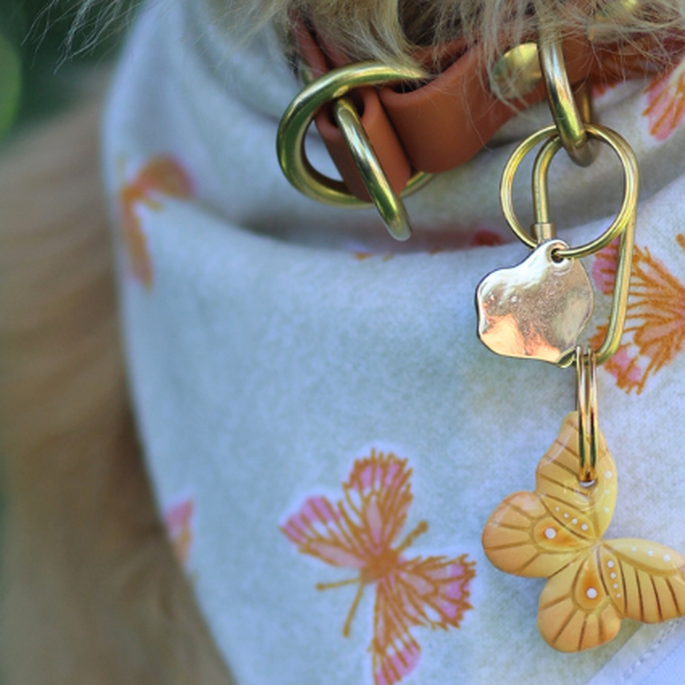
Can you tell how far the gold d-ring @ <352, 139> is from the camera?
roughly 52.4 cm
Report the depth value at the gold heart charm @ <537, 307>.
roughly 51.1 cm
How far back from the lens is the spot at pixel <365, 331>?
roughly 54.6 cm
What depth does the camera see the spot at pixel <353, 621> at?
roughly 54.6 cm
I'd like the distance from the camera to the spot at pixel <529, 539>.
roughly 51.4 cm
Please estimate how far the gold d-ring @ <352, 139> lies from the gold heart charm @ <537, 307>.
roughly 5.4 cm
